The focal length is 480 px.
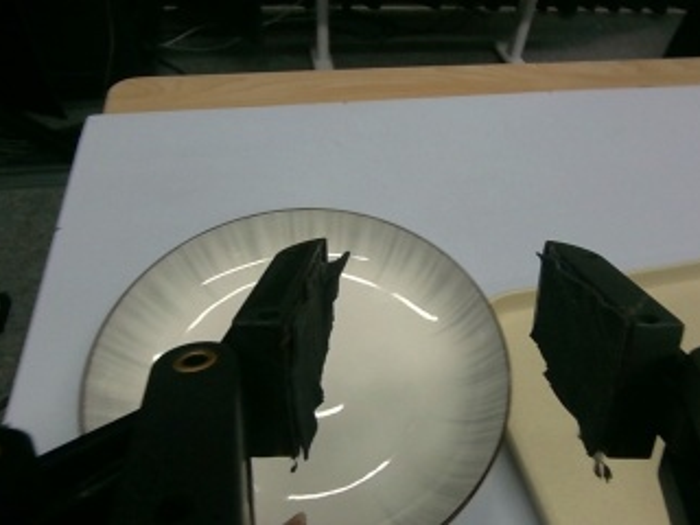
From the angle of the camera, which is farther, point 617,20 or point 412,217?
point 617,20

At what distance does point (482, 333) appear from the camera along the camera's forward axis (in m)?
0.225

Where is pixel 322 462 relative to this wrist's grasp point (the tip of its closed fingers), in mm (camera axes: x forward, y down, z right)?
(93, 78, -31)

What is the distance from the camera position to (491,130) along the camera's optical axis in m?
0.391

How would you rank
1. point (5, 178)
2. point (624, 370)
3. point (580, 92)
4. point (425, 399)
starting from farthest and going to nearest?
point (5, 178) → point (580, 92) → point (425, 399) → point (624, 370)

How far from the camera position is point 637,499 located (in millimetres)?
196

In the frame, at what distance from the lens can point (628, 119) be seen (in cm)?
41.4

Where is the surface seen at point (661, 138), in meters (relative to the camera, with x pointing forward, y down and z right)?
(0.396, -0.110, 0.276)

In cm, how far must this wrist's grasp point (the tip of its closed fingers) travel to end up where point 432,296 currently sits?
14.2

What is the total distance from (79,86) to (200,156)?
1.185m

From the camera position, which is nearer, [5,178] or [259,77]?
[259,77]

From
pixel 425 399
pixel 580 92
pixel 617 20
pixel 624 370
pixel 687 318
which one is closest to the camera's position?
pixel 624 370

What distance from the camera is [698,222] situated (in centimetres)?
32.3

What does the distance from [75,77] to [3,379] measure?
0.789 metres

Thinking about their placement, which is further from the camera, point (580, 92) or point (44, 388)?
point (580, 92)

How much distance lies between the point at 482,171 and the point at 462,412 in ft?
0.667

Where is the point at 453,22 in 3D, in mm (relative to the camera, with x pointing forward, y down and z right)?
(2005, -1031, 449)

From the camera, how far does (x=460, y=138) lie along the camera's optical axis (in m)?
0.381

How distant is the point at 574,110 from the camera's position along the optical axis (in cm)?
42.1

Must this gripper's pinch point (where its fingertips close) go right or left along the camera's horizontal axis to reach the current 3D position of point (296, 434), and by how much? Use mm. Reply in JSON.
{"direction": "left", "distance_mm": 28}

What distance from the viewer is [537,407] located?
0.223m

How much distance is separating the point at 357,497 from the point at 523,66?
19.27 inches

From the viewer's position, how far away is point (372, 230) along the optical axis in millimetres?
268

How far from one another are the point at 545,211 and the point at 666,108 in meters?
0.227

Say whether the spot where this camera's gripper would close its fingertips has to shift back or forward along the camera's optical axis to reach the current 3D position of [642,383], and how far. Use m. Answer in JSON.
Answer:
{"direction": "back", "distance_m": 0.042}

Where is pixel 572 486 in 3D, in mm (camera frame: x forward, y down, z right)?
(200, 99, 98)

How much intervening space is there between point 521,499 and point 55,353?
0.231 m
